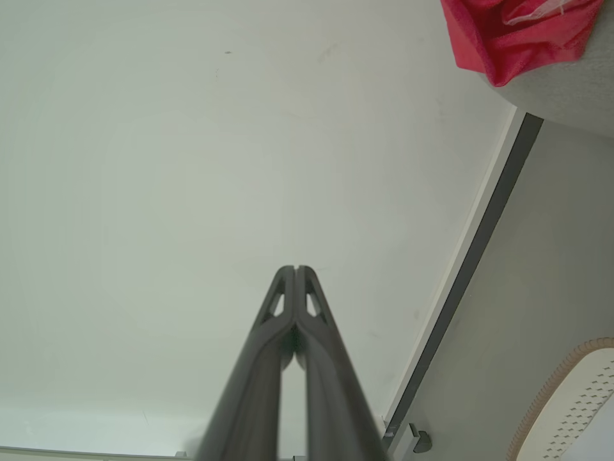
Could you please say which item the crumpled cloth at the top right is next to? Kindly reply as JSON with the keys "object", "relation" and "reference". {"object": "red cloth", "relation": "next to", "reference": "rounded greyish-beige shape"}
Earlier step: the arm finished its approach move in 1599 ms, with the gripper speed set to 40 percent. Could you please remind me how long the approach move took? 1599 ms
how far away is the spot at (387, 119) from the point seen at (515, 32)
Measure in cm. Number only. 38.2
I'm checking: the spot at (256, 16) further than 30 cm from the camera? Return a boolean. True
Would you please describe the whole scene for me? A grey two-fingered gripper points over a broad, mostly bare white surface with a dark edge strip. A crumpled red cloth lies at the top right, by a rounded greyish-beige shape. At the bottom right, part of a cream-coloured object with small holes and a tan border can be seen.
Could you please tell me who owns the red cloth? I can't tell from the photo.
